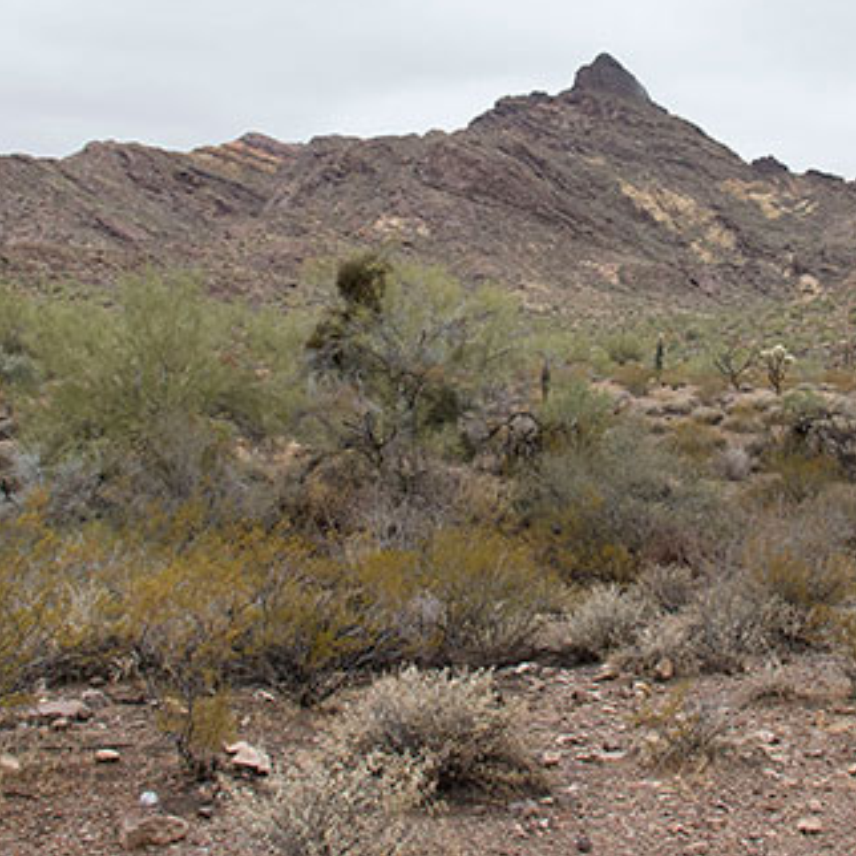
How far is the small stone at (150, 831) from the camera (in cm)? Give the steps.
Edges: (120, 835), (189, 825)
True size ≈ 34.9 cm
Size in the image = √((189 − 120)² + (835 − 825)²) = 70 px
Focal length ≈ 960 px
Distance = focal length × true size ÷ size in the image = 960 × 34.9 ÷ 70 = 478.6 cm
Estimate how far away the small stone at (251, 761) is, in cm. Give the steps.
Edges: (224, 752), (272, 767)
True size ≈ 29.8 cm
Size in the image = √((272 − 224)² + (767 − 752)²) = 50 px
Distance = focal length × true size ÷ size in the image = 960 × 29.8 ÷ 50 = 572.2 cm
